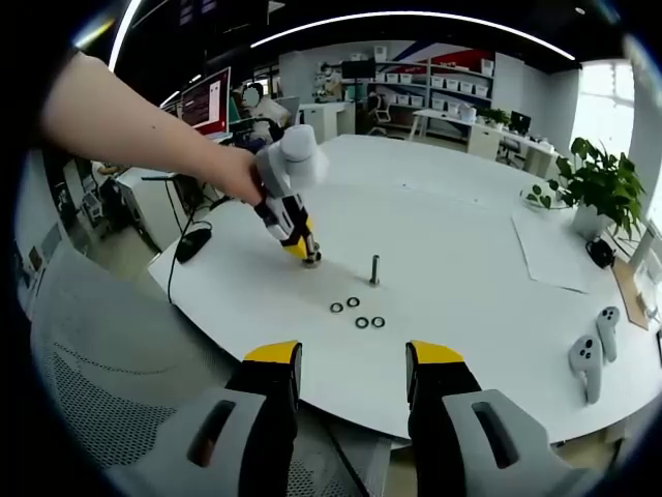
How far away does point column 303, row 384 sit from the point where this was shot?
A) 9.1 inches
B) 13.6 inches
A) 9.1 inches
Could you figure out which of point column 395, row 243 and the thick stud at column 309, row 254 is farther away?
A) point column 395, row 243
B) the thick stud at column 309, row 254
A) point column 395, row 243
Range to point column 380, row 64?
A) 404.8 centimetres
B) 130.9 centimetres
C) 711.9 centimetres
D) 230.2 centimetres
A) 404.8 centimetres
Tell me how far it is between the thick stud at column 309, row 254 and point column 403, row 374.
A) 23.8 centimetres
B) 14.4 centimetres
A) 23.8 centimetres
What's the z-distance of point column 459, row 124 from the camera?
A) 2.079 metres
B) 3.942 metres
B) 3.942 metres
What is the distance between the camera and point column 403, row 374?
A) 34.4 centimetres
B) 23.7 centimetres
B) 23.7 centimetres
